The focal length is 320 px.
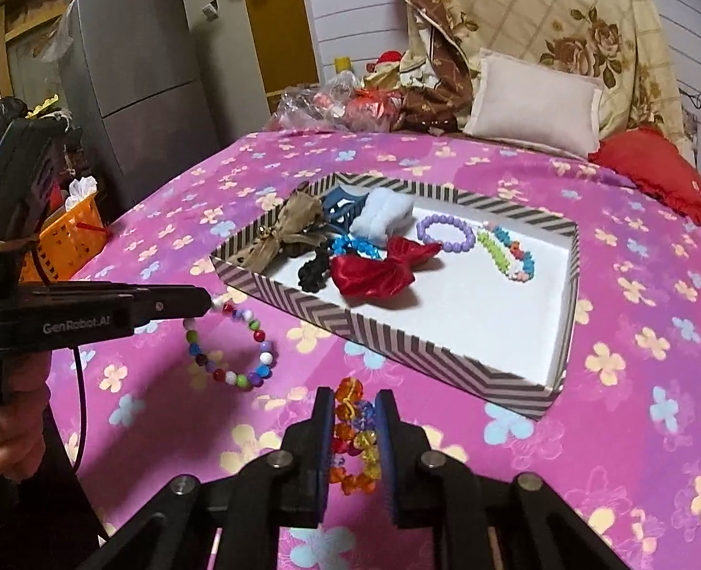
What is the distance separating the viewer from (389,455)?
0.077m

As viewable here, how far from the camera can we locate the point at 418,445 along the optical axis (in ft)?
0.261

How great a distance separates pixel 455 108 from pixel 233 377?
0.927 m

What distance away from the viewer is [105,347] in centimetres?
28.1

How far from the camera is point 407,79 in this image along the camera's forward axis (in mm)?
875

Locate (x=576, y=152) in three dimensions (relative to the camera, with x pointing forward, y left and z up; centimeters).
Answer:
(64.2, -60.6, 37.9)

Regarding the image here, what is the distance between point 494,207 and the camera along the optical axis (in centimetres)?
32.8

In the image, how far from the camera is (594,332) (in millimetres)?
209

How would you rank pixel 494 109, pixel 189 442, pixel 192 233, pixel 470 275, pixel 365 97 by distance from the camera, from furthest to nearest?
pixel 365 97
pixel 494 109
pixel 192 233
pixel 470 275
pixel 189 442

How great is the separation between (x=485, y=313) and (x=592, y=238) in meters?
0.223

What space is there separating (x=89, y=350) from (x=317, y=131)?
0.822m

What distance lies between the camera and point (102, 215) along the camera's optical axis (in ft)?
3.368

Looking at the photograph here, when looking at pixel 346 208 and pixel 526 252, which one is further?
pixel 346 208

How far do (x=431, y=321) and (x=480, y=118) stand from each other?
823 millimetres

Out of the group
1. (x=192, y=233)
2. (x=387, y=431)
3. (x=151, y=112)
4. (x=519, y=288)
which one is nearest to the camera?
(x=387, y=431)

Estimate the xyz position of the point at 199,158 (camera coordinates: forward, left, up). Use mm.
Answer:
(1346, 734, 640)

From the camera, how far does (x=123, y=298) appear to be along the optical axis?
10.5 centimetres

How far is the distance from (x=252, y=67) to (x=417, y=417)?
5.747ft

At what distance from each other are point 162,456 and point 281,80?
5.162 ft

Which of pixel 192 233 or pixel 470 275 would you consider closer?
pixel 470 275

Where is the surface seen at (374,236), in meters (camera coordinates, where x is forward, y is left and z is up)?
(0.317, -0.024, 0.049)

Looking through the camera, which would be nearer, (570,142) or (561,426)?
(561,426)

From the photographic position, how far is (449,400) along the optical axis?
19.0 cm
